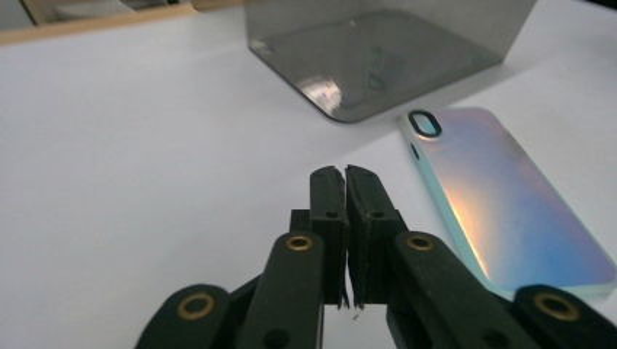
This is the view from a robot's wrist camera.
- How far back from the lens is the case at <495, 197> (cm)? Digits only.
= 19.8
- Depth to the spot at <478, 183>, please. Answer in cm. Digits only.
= 20.4
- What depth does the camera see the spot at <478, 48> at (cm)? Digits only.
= 27.7
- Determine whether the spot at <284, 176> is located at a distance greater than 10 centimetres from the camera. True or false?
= True.
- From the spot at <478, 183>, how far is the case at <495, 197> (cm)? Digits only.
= 1.3
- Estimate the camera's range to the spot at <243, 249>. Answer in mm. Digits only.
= 165
